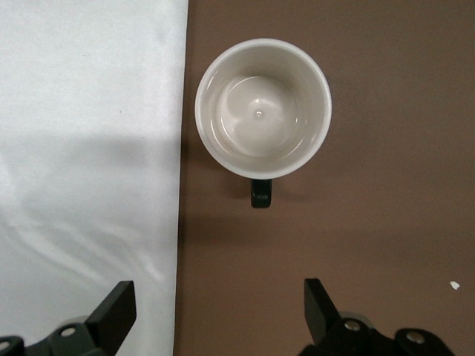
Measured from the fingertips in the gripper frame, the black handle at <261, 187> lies 0.030m right, 0.044m up and 0.080m forward.
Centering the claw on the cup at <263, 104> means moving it 0.035m right and 0.119m up.
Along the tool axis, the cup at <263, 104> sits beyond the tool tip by 0.131m.
